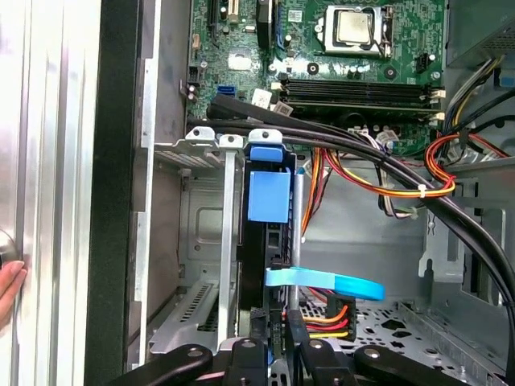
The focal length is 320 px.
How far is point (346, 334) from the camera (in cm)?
17.1
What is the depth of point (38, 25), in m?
0.33
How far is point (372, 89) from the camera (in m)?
0.30
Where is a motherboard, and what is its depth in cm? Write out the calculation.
Pixel: (342, 63)
Edge pixels: (188, 77), (441, 77)
Span in pixels = 441 - 188 = 253 px
True span ≈ 24.1 cm
Distance = focal length · true span / span in pixels = 320 · 24.1 / 253 = 30.5 cm
